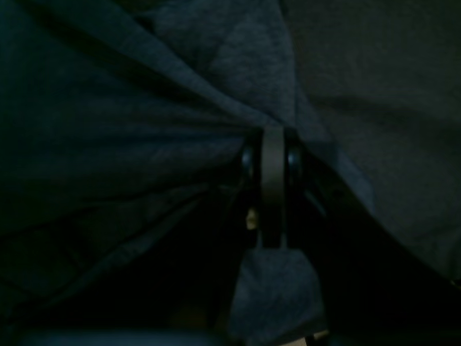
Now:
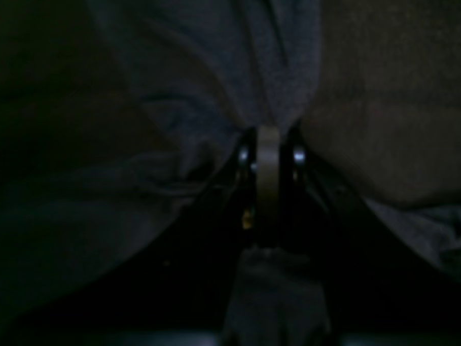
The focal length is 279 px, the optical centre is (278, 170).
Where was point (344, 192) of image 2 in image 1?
on the gripper
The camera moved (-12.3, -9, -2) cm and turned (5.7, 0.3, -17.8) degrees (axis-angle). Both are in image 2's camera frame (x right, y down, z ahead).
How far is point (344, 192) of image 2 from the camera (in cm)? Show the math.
In image 1: it moves with the camera, so can't triangulate
Depth: about 8.0 cm
